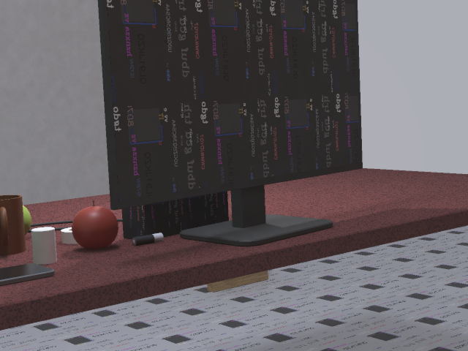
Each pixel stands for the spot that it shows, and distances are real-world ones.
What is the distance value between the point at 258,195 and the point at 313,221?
0.103 metres

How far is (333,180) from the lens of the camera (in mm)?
2070

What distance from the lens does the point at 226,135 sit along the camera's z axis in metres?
1.314

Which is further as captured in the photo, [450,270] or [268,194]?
[450,270]

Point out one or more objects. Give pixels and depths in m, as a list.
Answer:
- monitor (229, 104): 1.316 m
- battery (147, 239): 1.309 m

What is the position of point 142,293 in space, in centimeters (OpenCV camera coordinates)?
(-11.8, 15.4, 108.9)

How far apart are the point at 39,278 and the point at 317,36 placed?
26.17 inches

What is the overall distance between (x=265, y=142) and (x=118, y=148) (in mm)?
305

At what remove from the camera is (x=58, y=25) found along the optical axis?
5.035 meters

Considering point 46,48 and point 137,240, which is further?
point 46,48

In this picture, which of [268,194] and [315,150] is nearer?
[315,150]

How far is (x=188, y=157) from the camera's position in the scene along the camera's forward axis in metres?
1.258

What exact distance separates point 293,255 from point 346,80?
1.377 ft

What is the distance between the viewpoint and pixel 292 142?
143.0 cm

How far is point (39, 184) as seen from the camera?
4.967 m

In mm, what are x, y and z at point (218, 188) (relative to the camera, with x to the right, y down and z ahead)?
(-25, 20, 1306)

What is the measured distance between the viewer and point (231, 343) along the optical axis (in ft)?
9.234

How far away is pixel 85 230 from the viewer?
126.1 cm
